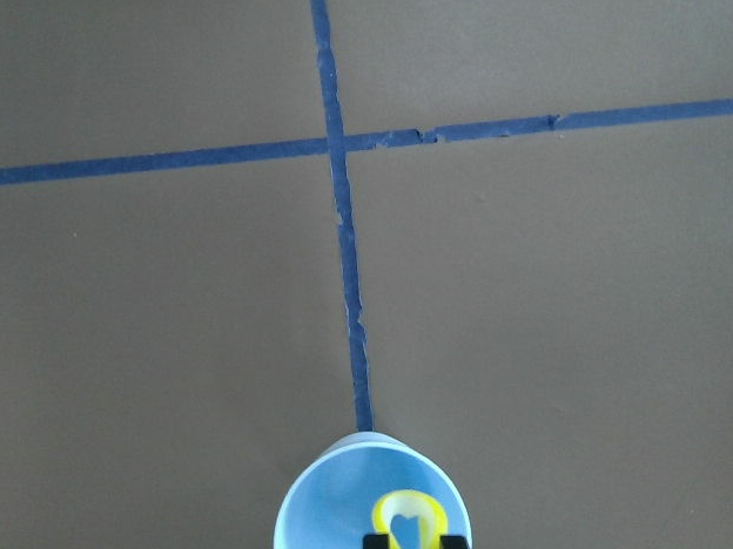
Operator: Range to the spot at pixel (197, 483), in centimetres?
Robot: around 29.1 centimetres
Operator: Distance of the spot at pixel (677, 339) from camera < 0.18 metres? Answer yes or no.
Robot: no
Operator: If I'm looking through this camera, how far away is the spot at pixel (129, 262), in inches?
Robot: around 11.9 inches
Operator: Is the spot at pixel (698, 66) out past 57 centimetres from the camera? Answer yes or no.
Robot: no
